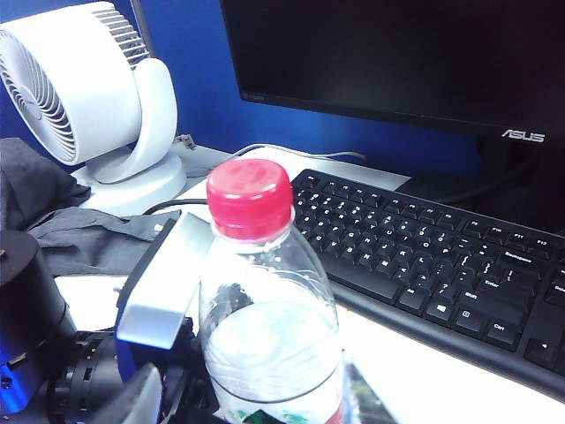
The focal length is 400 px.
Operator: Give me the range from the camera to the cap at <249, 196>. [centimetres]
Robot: Around 15.5 centimetres.
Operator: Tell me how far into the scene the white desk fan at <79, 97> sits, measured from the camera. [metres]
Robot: Around 0.480 metres.
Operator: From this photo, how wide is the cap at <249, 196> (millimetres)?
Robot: Around 35 millimetres.
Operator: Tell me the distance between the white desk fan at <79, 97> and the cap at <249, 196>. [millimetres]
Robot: Around 420 millimetres.
